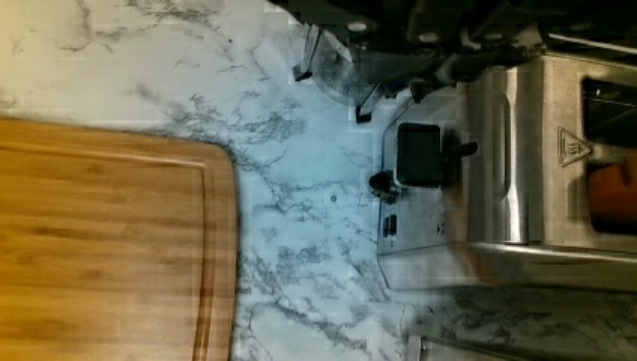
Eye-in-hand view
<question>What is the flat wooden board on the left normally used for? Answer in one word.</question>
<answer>Cutting</answer>
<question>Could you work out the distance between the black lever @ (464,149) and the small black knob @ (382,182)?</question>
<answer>10.7 cm</answer>
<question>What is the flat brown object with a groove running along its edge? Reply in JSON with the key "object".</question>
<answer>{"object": "cutting board"}</answer>
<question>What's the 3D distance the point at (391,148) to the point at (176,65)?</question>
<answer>20.5 cm</answer>
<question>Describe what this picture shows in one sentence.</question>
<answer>A wooden board lies on a white marble-patterned countertop to the left of a shiny metal appliance with a dark screen, with dark equipment along the top edge.</answer>
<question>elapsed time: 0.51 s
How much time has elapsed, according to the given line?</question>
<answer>0.51 seconds</answer>
